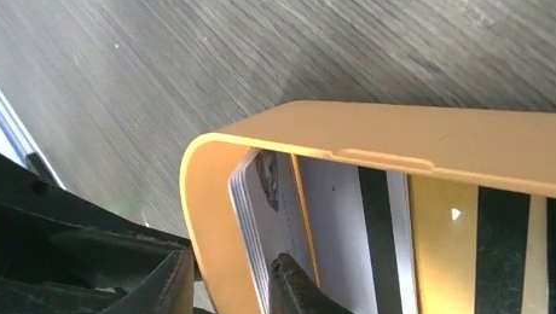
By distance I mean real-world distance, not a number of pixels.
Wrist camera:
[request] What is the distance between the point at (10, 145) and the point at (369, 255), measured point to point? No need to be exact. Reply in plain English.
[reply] Roughly 21 in.
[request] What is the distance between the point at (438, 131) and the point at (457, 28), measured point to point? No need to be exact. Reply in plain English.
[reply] Roughly 1 in.
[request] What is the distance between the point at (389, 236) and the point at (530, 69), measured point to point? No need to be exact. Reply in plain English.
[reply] Roughly 2 in.
